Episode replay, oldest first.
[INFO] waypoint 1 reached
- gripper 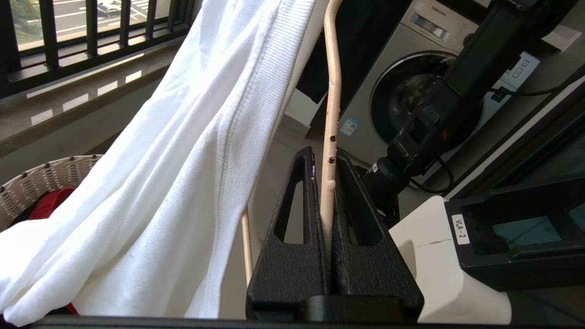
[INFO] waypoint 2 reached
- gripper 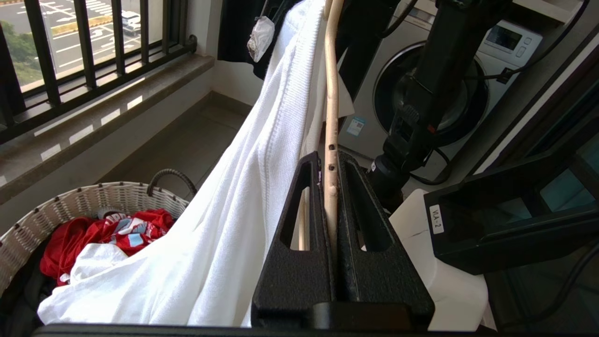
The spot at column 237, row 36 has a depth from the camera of 104.2 centimetres.
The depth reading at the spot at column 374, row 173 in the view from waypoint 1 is 67.3 centimetres.
